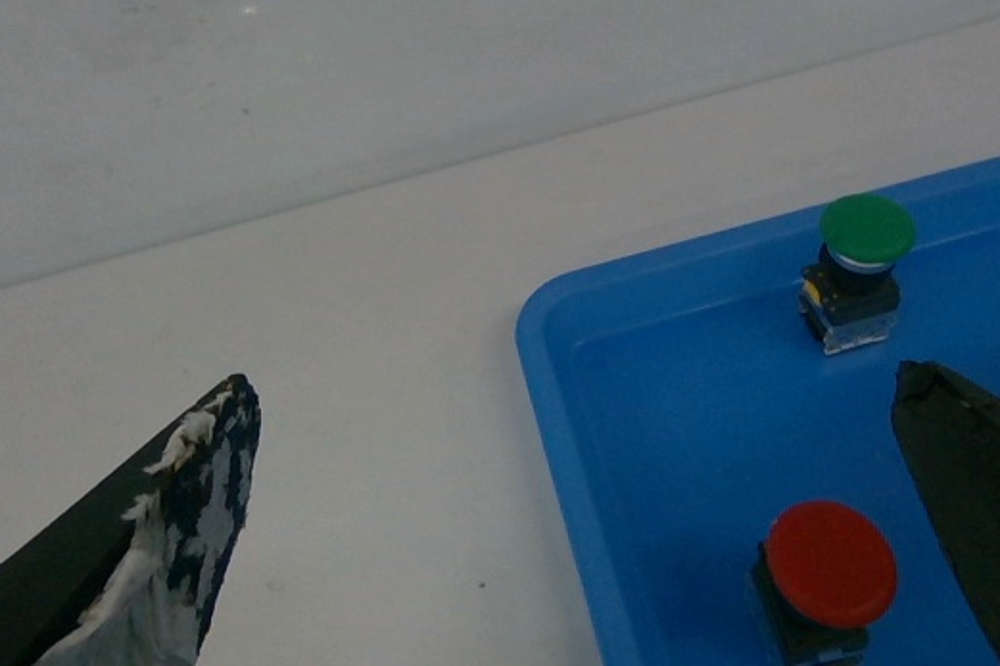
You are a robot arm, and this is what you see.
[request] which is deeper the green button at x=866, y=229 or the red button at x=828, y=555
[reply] green button
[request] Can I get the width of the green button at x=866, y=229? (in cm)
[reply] 3.8
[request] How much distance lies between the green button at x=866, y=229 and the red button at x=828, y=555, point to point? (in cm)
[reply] 14.6
